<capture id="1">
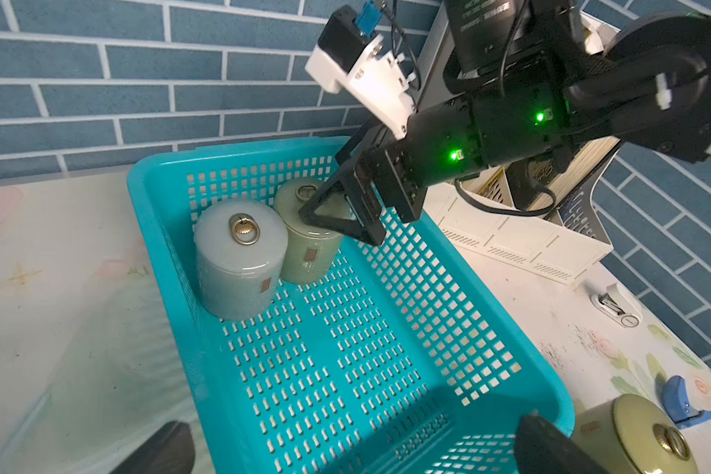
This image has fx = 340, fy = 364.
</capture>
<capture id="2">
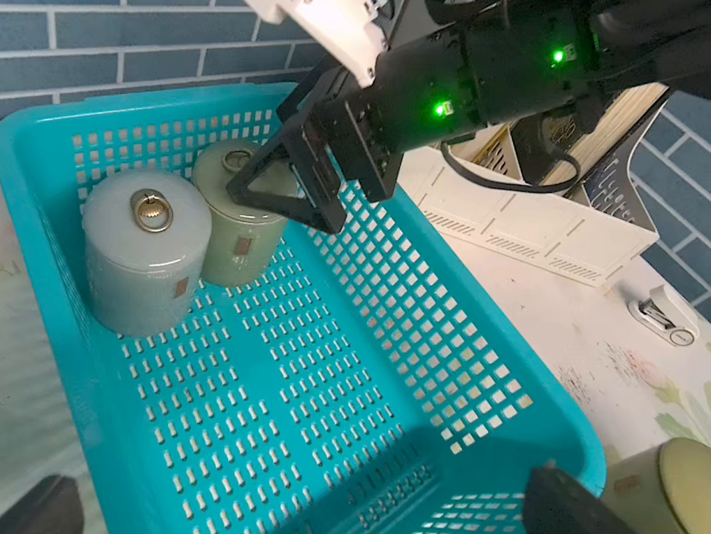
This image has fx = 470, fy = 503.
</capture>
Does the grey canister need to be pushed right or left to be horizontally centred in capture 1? right
